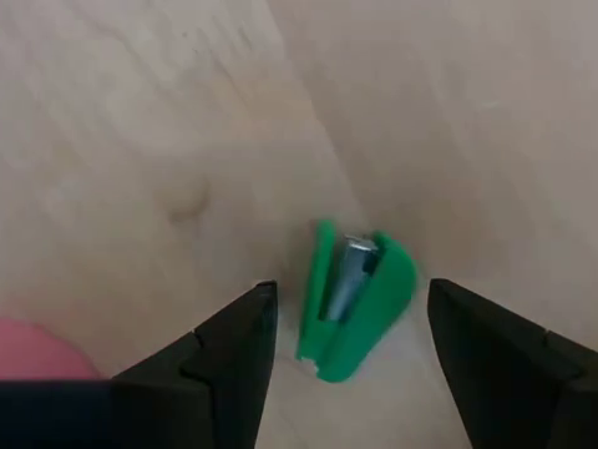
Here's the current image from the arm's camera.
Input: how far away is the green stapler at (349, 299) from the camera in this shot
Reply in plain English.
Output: Looking through the camera, the green stapler at (349, 299) is about 3.9 in away.
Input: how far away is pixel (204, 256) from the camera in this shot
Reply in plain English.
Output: Looking through the camera, pixel (204, 256) is about 4.3 in away.
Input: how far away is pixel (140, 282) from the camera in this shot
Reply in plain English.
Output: Looking through the camera, pixel (140, 282) is about 4.3 in away.
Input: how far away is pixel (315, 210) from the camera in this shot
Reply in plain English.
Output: Looking through the camera, pixel (315, 210) is about 4.3 in away.
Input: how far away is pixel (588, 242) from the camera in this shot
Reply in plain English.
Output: Looking through the camera, pixel (588, 242) is about 4.5 in away.
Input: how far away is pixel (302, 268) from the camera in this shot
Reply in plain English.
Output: Looking through the camera, pixel (302, 268) is about 4.4 in away.
